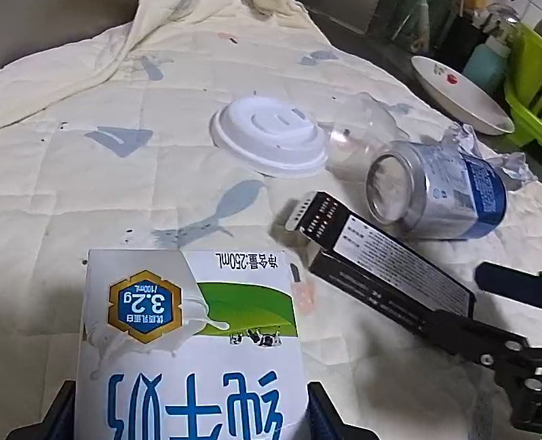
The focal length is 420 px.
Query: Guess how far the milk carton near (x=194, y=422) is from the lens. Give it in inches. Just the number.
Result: 3.7
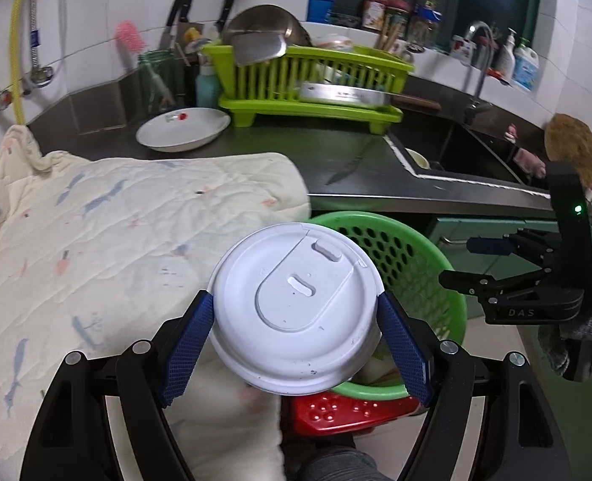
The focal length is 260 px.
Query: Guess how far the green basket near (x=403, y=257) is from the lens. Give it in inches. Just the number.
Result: 15.8
